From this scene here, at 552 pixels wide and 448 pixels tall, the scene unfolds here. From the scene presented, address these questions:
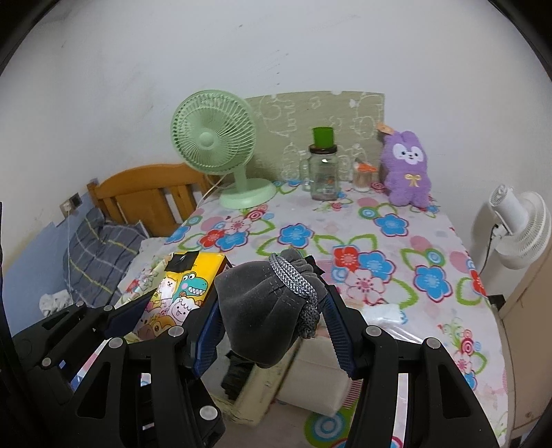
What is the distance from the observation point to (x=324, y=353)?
21.3cm

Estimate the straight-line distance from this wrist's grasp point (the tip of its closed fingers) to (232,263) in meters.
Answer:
0.286

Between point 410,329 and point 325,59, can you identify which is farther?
point 325,59

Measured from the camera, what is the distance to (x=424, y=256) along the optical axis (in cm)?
33.3

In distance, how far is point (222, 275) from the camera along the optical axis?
0.108 metres

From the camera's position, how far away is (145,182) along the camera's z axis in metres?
0.794

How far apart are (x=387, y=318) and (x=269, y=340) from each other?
0.227 m

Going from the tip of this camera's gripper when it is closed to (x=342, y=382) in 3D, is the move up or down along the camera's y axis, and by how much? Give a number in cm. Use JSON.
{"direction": "down", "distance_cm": 12.1}

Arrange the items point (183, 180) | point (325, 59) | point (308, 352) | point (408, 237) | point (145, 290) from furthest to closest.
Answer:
point (183, 180)
point (325, 59)
point (408, 237)
point (145, 290)
point (308, 352)

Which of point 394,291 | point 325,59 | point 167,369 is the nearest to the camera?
point 167,369

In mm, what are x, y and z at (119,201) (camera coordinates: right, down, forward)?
(-843, -189, 926)

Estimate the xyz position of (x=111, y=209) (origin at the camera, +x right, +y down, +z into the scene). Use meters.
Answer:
(-0.964, -0.158, 0.982)

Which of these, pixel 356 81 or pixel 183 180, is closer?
pixel 356 81

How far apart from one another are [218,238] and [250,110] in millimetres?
295

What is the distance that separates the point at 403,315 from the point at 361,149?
19.40 inches

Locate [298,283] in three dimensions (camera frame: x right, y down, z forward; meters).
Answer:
(0.011, 0.021, 0.094)

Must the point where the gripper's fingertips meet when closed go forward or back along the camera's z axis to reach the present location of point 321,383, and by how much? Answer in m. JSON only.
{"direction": "forward", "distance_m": 0.056}

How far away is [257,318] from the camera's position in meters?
0.089

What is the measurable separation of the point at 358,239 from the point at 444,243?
0.203 meters

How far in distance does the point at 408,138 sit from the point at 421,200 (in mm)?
183

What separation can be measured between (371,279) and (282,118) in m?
0.510

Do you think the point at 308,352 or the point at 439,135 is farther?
the point at 439,135

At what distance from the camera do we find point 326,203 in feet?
1.742

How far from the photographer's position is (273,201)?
22.80 inches

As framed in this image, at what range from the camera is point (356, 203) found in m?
0.514

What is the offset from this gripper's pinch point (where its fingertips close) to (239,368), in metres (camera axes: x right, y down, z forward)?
(-0.040, 0.112, 0.072)

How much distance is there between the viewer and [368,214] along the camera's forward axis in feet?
1.543
